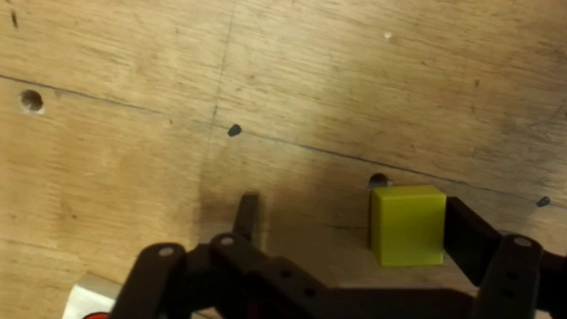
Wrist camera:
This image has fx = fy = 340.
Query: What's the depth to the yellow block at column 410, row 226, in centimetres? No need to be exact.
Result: 14 centimetres
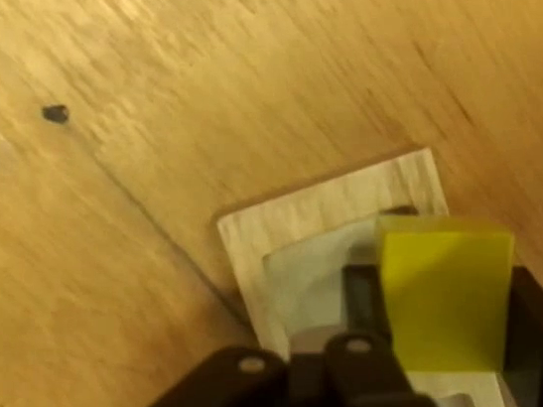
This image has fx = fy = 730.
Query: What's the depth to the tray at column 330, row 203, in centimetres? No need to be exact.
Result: 17 centimetres
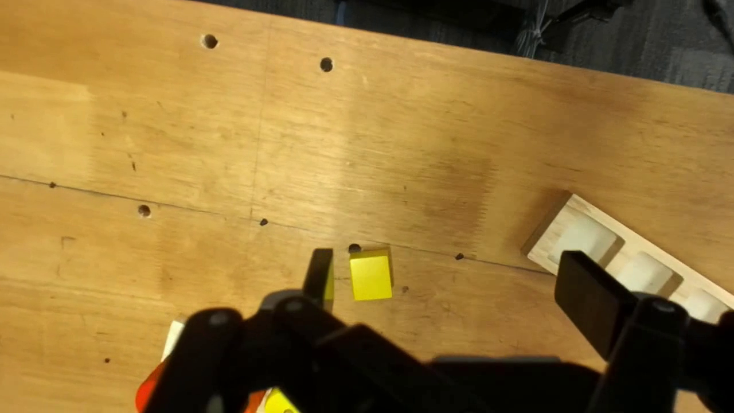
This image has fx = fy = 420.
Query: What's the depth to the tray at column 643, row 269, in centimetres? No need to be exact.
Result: 30 centimetres
